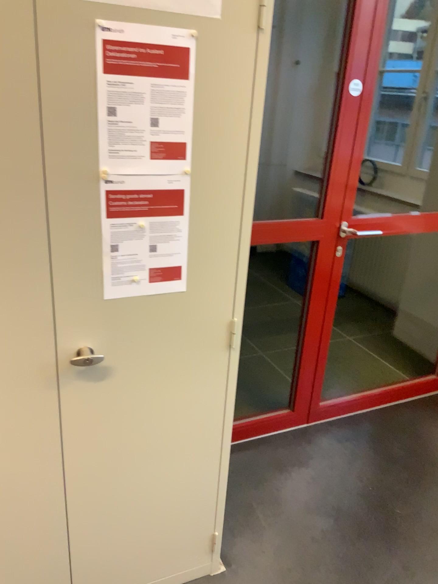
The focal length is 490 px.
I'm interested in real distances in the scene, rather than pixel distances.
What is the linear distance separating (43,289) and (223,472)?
85 cm

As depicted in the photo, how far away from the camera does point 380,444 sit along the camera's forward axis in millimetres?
2445

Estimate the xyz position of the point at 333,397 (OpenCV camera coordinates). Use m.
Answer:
(0.66, 0.63, 2.79)

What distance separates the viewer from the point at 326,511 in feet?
6.63

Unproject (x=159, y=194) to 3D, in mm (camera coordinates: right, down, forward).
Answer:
(-136, -213, 1135)

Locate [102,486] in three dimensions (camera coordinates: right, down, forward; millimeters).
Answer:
(-328, 568, 1387)

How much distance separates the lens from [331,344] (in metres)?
3.44

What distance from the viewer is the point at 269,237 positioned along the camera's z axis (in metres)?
2.05

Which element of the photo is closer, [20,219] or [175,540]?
[20,219]

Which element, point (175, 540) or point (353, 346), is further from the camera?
point (353, 346)

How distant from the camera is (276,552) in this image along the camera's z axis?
5.97ft

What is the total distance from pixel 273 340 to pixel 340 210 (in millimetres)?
1509

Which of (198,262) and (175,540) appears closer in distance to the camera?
(198,262)

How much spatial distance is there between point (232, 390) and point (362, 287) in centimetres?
316

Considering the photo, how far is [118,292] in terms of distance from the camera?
3.88 ft

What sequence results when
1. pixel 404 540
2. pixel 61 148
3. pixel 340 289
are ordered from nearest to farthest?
pixel 61 148 < pixel 404 540 < pixel 340 289

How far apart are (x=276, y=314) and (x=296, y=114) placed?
2.17 meters

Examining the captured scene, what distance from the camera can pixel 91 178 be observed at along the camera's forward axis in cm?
106

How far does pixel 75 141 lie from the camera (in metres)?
1.02

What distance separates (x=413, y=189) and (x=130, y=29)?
3219mm

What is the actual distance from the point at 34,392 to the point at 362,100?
1618 millimetres

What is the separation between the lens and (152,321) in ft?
4.12

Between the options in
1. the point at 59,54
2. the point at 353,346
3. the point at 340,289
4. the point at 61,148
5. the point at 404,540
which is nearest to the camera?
the point at 59,54
